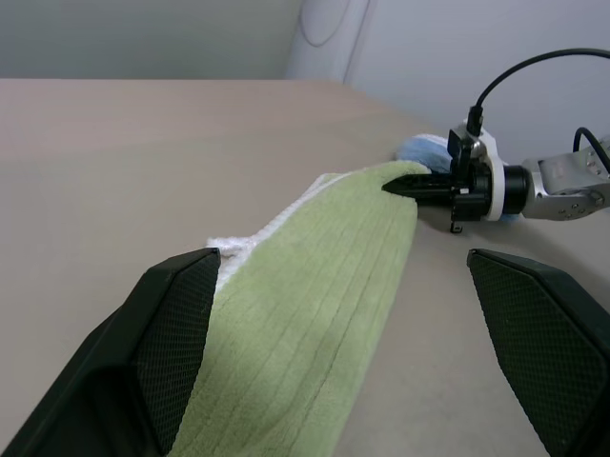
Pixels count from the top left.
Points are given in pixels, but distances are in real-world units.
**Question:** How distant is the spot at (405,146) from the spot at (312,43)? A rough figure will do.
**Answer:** About 678 millimetres apart.

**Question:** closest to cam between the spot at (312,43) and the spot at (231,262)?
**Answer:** The spot at (231,262) is the nearer one.

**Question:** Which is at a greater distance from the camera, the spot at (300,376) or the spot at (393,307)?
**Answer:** The more distant is the spot at (393,307).

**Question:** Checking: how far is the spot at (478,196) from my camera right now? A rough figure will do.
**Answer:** Close to 370 millimetres.

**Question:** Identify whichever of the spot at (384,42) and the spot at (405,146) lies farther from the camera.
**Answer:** That would be the spot at (384,42).

